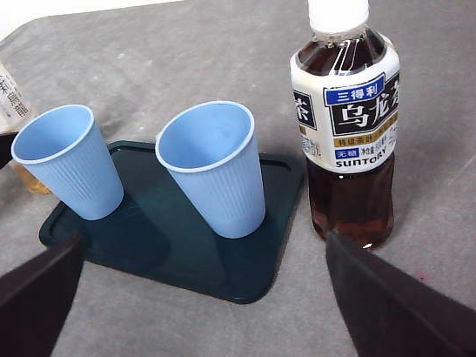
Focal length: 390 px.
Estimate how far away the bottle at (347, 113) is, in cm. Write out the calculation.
Actual size ≈ 5.8 cm
Edges: (297, 113), (397, 113)
Size in the image = 397 − 297 = 100 px
Distance from the camera = focal length × actual size ÷ size in the image = 390 × 5.8 ÷ 100 = 22.6 cm
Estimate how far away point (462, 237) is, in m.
0.304
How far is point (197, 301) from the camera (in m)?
0.328
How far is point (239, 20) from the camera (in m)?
0.666
